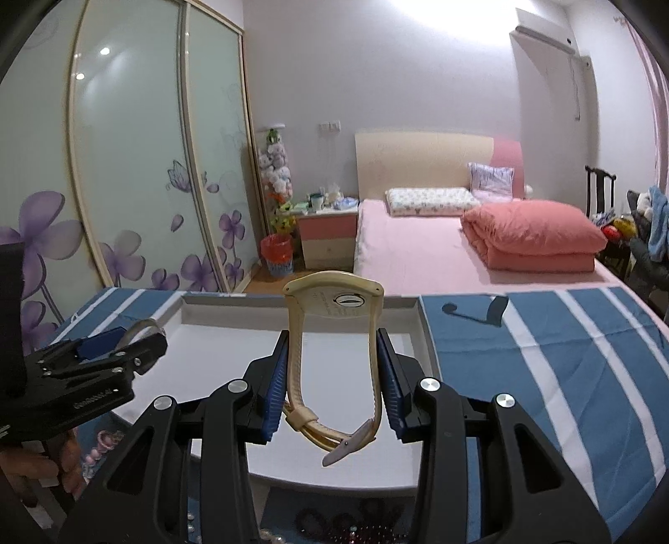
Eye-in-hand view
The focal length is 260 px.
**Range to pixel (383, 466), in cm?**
14.7 centimetres

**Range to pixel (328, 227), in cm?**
190.9 centimetres

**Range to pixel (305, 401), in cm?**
21.0 centimetres

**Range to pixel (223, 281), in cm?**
161.8 centimetres

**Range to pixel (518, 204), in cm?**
98.0 centimetres

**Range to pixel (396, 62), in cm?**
153.4 centimetres

